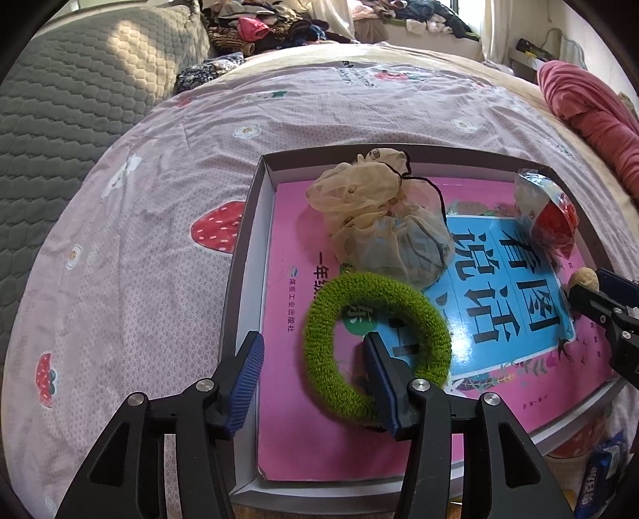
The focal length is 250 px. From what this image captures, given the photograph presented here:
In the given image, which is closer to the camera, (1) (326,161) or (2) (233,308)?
(2) (233,308)

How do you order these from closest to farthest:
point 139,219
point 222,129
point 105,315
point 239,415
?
1. point 239,415
2. point 105,315
3. point 139,219
4. point 222,129

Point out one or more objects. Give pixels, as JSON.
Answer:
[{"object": "green hair tie", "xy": [322, 347]}]

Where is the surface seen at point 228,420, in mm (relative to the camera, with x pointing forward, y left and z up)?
(67, 28, -48)

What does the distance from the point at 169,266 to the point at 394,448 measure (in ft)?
0.640

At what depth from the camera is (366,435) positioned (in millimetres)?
103

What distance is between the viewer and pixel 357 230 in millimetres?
128

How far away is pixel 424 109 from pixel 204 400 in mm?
369

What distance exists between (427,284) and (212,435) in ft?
0.421

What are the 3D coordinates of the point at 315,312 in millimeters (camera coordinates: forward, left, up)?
(117, 0, -18)

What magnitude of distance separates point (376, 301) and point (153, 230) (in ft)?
0.667

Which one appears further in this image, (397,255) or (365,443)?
(397,255)

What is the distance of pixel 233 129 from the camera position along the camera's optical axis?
0.266 meters

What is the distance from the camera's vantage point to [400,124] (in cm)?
23.3

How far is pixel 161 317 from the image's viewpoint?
14.7 centimetres

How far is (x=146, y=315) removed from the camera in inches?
5.86

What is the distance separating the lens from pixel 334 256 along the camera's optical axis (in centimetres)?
15.8

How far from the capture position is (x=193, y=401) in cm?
6.7
